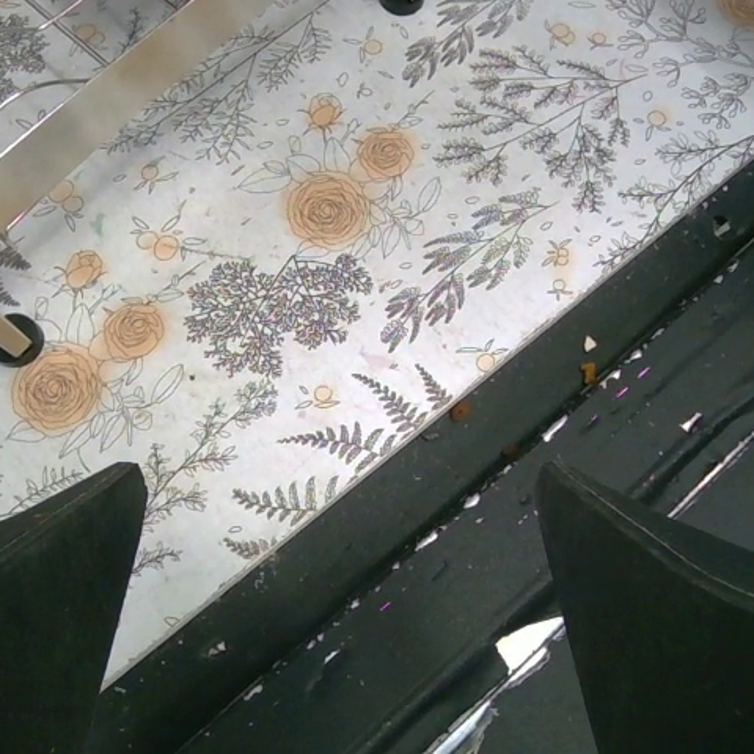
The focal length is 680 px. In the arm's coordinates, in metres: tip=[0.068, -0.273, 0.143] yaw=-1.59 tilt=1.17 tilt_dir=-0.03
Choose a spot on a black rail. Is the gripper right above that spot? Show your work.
Black rail: at (660, 391)
Spot straight below the gripper: (336, 525)
Error right in the image: about 0.141 m
Error up in the image: about 0.058 m
Image right, in the arm's axes = (cos(yaw), sin(yaw)) = (cos(-1.59), sin(-1.59)) = (-0.019, -1.000)
Image up, in the arm's axes = (-sin(yaw), cos(yaw)) = (1.000, -0.019)
Move = error right * image right + error up * image up = 0.141 * (-0.019, -1.000) + 0.058 * (1.000, -0.019) = (0.055, -0.142) m
Goal = tip + move = (0.068, -0.273) + (0.055, -0.142) = (0.123, -0.415) m
Distance to move = sqrt(0.055^2 + (-0.142)^2) = 0.152 m
Lined up (within 0.02 m)? 0.152 >= 0.02, so no
